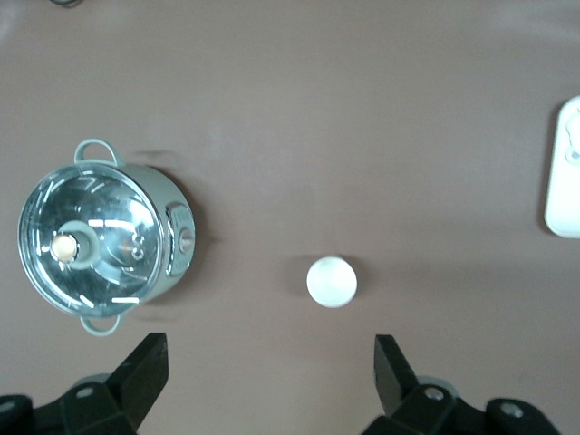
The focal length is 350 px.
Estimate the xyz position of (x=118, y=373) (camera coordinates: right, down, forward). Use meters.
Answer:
(-0.059, 0.052, 0.118)

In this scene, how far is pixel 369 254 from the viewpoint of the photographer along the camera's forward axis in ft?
2.037

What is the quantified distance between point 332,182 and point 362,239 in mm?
113

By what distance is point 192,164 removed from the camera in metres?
0.645

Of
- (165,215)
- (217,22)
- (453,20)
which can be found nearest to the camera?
(165,215)

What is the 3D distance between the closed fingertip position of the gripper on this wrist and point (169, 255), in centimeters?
41.6

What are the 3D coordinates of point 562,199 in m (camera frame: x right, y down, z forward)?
(0.441, -0.035, 0.569)

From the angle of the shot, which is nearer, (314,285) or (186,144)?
(314,285)

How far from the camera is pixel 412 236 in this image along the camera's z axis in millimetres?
609

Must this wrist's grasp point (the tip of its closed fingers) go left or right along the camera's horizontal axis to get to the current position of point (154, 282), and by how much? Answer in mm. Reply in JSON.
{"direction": "left", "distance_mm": 200}

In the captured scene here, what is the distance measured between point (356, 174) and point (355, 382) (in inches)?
15.03

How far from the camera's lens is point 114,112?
65.4cm

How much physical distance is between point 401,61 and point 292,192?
0.286m

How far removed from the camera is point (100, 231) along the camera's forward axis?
603mm

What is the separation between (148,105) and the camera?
645 millimetres

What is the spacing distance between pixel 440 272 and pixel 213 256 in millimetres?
409

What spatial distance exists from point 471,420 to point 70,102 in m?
0.790

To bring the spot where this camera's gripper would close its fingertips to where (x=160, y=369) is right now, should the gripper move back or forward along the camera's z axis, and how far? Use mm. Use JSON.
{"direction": "back", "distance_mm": 19}

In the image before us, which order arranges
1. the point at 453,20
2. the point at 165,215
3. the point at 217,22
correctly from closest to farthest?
the point at 165,215, the point at 453,20, the point at 217,22

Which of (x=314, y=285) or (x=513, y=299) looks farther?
(x=513, y=299)

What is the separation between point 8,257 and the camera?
2.329 feet

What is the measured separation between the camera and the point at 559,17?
0.550m

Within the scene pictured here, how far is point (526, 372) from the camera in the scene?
0.606 m

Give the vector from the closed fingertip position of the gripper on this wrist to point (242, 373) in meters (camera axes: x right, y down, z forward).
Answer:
(-0.087, 0.230, 0.508)

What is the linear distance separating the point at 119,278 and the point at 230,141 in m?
0.309

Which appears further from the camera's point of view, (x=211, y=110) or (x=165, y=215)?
(x=211, y=110)

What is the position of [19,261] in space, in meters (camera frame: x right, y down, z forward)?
(-0.555, 0.081, 0.706)
